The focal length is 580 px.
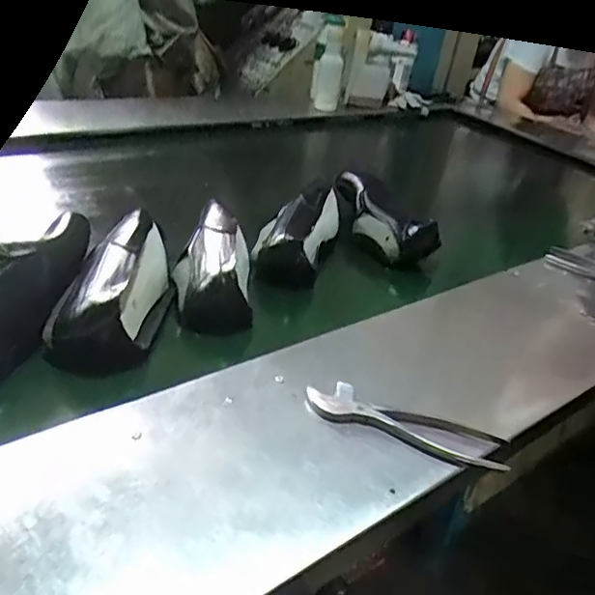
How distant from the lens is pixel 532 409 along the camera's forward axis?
40.82 inches

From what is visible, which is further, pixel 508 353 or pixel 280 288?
pixel 508 353

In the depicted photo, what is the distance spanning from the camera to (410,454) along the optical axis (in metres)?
0.545

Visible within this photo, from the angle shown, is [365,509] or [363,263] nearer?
[365,509]

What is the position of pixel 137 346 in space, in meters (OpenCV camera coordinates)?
(-0.169, 0.051, 0.617)

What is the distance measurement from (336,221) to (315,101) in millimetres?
838

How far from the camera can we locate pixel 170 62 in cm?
162.1

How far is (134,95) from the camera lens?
1626mm

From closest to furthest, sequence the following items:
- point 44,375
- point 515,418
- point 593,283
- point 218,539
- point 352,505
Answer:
point 218,539 → point 352,505 → point 44,375 → point 593,283 → point 515,418

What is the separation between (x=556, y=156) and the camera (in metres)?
1.519

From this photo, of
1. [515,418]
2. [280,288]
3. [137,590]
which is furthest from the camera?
[515,418]

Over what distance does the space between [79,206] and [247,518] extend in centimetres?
67.7

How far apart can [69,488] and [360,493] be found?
23.9 cm

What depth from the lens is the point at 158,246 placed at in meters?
0.764

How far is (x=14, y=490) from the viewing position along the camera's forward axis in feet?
1.469

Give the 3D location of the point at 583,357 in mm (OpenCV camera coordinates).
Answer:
(467, 98, 953)

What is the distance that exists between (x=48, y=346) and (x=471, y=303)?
57.7 cm

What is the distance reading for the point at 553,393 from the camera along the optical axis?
1020 millimetres

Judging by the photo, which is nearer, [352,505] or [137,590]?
[137,590]

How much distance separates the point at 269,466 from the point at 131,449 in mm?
119

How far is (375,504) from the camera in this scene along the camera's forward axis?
49.9 centimetres

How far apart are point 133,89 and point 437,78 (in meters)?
0.934

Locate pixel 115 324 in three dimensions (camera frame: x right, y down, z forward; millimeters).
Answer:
(-187, 27, 602)
